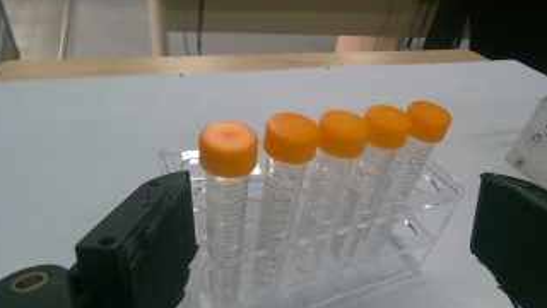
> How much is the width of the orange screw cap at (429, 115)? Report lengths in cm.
1.9 centimeters
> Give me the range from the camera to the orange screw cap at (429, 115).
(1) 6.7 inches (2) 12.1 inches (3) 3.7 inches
1
